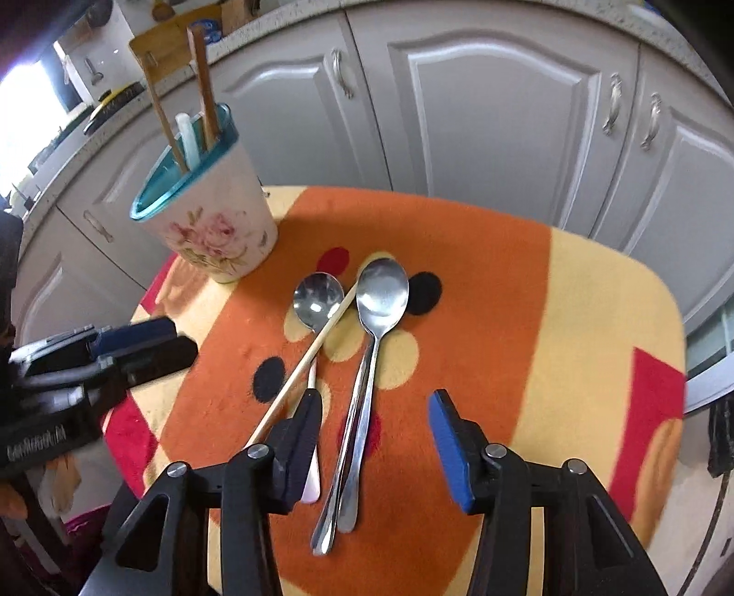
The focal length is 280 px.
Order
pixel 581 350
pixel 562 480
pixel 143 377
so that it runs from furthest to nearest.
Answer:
pixel 581 350 > pixel 143 377 > pixel 562 480

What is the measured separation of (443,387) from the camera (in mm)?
167

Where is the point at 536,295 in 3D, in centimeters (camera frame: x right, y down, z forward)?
(12.1, -2.1, 17.8)

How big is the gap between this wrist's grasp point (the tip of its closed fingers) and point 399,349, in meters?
0.062

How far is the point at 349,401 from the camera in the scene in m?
0.175

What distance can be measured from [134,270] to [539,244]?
0.779 metres

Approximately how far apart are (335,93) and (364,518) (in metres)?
0.618

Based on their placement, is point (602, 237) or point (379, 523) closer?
point (379, 523)

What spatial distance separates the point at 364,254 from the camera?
229mm

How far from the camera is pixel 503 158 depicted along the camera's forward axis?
39.0cm

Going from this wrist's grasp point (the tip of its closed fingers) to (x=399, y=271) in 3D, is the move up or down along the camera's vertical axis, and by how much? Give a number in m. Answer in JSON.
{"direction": "up", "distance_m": 0.073}

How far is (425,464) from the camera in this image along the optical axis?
147 millimetres

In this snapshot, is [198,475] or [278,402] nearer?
[198,475]

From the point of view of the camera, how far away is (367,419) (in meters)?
0.166

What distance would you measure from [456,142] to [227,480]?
0.540 m

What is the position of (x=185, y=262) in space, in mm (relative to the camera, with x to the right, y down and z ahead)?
(-236, -80, 300)

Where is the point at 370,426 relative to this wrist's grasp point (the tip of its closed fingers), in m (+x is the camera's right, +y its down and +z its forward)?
(0.000, 0.025, 0.036)

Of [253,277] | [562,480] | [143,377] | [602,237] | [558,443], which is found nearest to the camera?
[562,480]

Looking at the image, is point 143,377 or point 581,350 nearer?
point 143,377

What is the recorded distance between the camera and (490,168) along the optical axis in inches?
16.62

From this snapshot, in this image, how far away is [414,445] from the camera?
0.154 metres

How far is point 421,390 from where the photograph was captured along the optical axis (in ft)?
0.553

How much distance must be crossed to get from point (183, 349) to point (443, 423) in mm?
121

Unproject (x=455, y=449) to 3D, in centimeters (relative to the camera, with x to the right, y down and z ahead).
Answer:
(2.7, 4.0, 8.1)

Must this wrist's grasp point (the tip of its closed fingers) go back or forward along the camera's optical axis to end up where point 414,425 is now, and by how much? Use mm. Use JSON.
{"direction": "forward", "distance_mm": 31}

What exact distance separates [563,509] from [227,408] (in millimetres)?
215

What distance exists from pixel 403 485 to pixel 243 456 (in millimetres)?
106
